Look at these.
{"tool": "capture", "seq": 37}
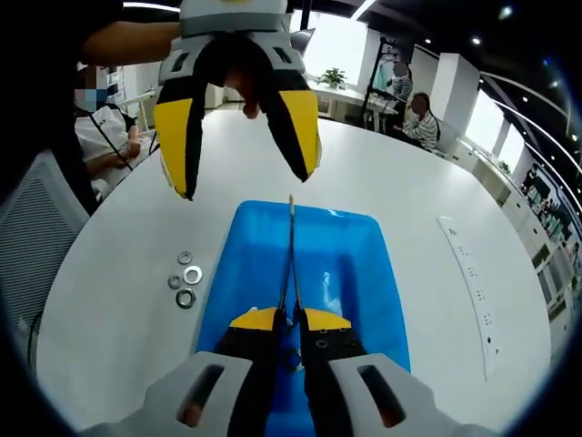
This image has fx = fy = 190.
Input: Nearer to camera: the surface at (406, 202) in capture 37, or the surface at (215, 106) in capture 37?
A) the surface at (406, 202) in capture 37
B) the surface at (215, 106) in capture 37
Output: A)
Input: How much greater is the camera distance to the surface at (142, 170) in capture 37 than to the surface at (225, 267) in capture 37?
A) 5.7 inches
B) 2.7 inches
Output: A)
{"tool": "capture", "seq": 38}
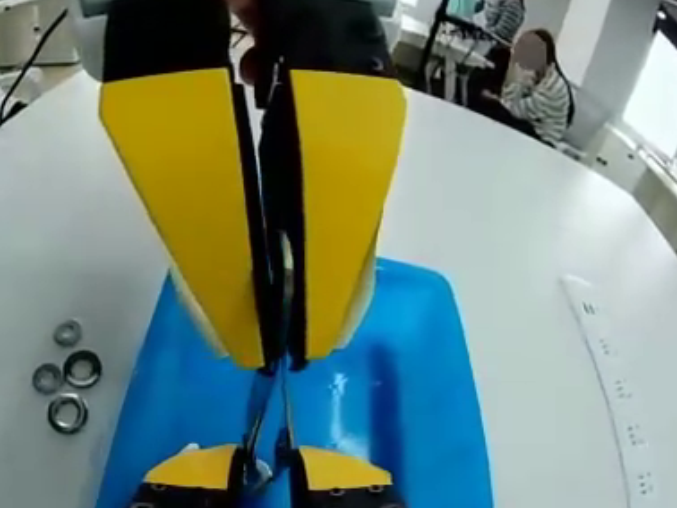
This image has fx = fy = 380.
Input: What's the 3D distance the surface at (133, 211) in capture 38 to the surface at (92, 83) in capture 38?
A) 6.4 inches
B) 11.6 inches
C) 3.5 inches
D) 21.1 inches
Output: B)
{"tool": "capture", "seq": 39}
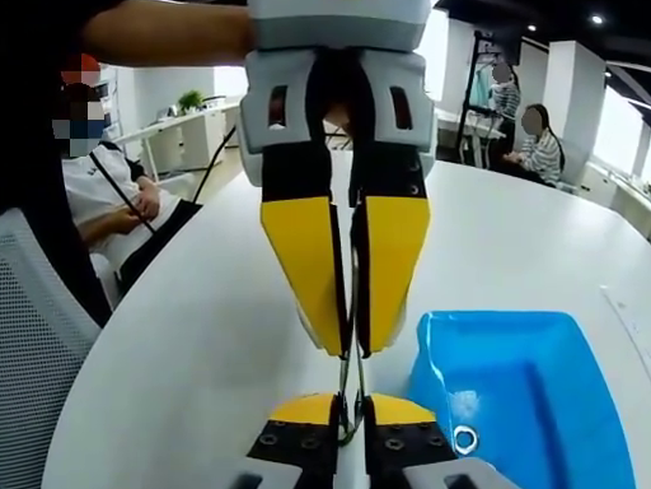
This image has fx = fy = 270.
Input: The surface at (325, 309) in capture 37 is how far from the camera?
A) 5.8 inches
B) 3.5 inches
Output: A)
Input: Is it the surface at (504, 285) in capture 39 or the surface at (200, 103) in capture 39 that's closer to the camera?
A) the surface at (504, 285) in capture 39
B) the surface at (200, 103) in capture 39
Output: A)
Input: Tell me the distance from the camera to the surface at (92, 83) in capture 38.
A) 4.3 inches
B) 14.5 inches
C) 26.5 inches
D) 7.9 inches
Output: B)
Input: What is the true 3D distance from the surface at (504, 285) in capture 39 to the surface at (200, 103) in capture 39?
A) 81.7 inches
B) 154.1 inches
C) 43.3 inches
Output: B)
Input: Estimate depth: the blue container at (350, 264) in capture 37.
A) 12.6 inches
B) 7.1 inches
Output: B)
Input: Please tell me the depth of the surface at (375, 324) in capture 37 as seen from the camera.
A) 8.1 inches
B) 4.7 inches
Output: B)
